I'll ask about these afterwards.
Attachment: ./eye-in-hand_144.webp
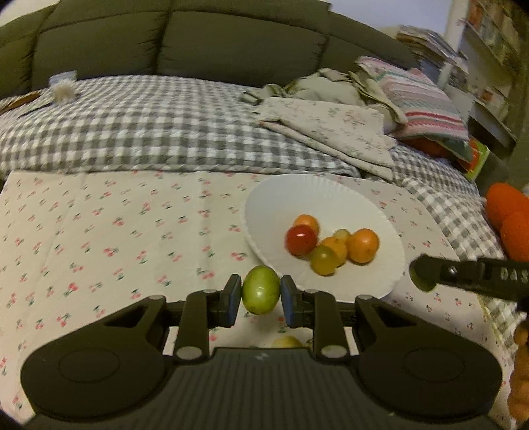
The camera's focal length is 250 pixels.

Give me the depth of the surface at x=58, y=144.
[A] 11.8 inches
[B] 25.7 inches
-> A
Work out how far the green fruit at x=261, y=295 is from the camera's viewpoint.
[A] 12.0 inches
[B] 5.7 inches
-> B
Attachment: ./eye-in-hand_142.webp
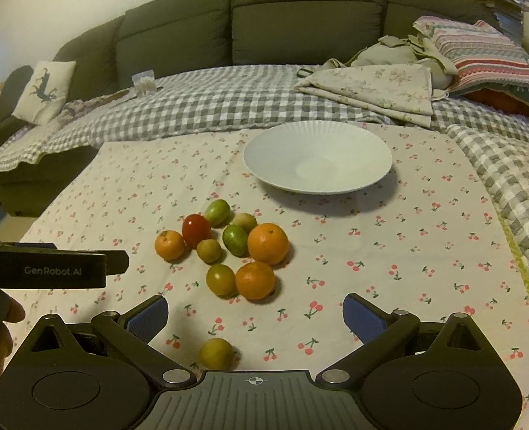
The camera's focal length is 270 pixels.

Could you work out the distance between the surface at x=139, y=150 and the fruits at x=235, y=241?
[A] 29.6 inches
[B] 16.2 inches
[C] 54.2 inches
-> B
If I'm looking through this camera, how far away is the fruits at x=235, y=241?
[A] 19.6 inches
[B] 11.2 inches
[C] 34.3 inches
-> B
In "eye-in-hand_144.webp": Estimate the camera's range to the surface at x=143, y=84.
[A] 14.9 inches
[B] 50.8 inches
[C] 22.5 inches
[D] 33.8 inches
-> C
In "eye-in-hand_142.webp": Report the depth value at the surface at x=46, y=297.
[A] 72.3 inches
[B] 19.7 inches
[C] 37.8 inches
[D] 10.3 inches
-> D
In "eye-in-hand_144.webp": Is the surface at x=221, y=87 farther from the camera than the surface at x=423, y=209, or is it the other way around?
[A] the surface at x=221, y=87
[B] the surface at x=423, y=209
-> A
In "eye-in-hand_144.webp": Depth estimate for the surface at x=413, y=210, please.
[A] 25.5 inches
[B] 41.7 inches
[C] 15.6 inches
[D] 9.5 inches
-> C
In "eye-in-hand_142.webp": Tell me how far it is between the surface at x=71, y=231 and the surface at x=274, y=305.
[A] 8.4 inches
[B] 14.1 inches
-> B
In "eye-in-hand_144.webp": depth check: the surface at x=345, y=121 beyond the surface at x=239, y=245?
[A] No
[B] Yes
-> B
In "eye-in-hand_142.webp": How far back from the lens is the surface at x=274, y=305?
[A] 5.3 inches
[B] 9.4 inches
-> B
